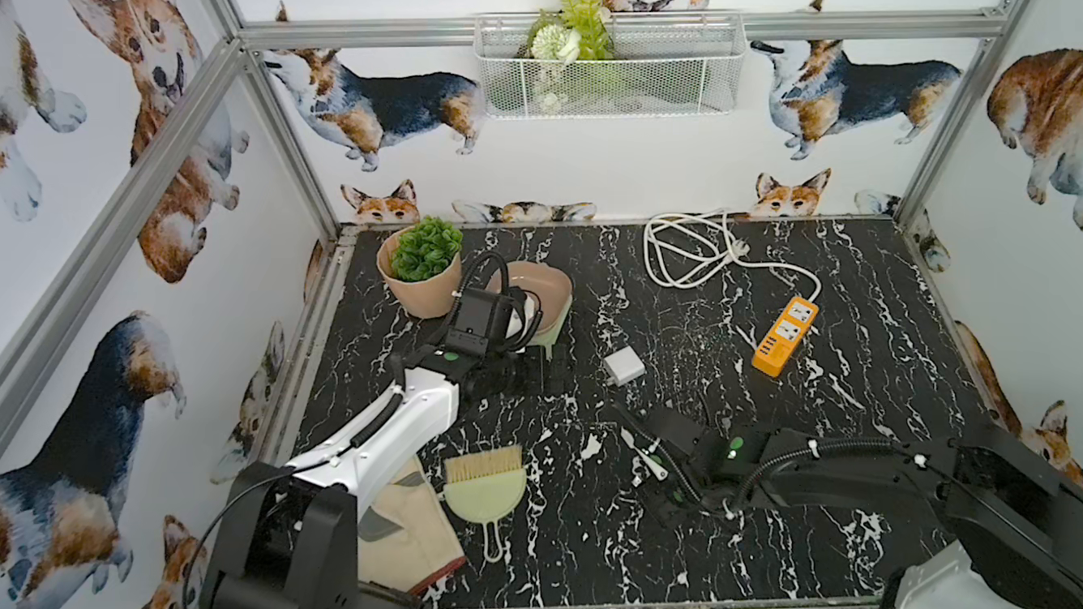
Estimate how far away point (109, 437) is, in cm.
68.7
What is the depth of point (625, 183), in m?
1.227
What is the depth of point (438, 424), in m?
0.602
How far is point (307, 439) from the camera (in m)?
0.951
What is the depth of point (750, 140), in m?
1.142
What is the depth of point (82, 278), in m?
0.618
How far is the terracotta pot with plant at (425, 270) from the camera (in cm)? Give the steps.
True size ≈ 13.4 cm
Edges: (388, 288), (462, 251)
Size in pixels = √((462 − 388)² + (288 − 251)²) = 83 px
Focal length ≈ 610 px
Depth = focal length × true size ÷ size in pixels = 610 × 13.4 ÷ 83 = 98.5 cm
